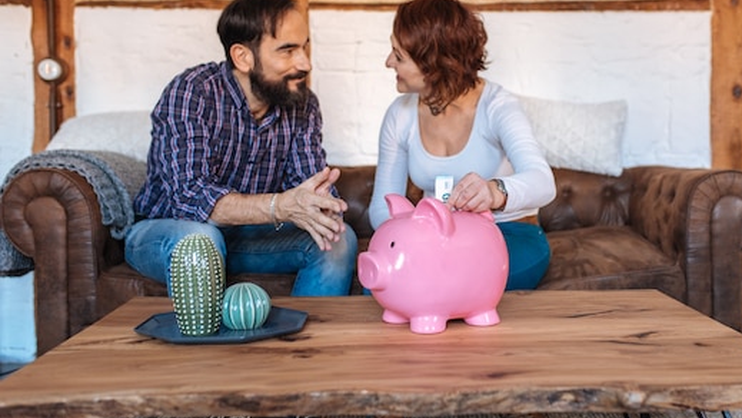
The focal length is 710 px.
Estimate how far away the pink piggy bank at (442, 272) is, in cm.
129.2
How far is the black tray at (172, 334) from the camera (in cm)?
127.9
